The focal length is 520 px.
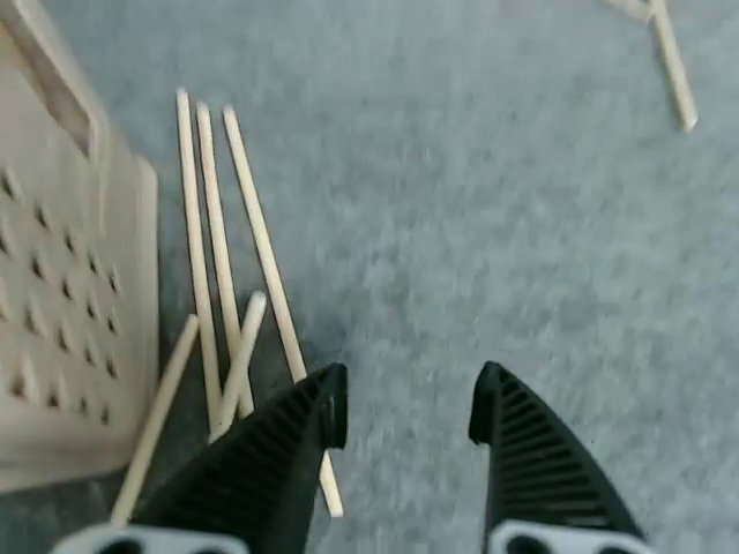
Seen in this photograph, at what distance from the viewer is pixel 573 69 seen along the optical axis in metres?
0.281

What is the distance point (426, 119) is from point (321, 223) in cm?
7.9

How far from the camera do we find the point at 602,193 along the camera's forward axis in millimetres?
247

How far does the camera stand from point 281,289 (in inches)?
8.60

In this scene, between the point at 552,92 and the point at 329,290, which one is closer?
the point at 329,290

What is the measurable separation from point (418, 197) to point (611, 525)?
7.14 inches

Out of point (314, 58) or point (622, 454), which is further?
point (314, 58)

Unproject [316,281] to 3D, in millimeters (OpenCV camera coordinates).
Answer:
(-29, 2, 222)

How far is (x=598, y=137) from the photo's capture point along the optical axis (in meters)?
0.261

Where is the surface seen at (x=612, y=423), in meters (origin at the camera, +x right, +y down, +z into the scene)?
(0.088, 0.057, 0.203)

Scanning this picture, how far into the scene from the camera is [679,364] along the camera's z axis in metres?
0.214

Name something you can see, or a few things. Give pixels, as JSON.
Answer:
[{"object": "basket", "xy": [59, 287]}]

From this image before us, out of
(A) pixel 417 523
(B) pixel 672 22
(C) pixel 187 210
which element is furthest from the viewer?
(B) pixel 672 22

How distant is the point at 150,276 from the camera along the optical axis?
0.702 ft

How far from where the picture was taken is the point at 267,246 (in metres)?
0.227

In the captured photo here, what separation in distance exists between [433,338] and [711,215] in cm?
14.7

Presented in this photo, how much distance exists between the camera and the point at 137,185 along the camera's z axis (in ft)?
0.715

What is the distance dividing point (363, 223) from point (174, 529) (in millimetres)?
171
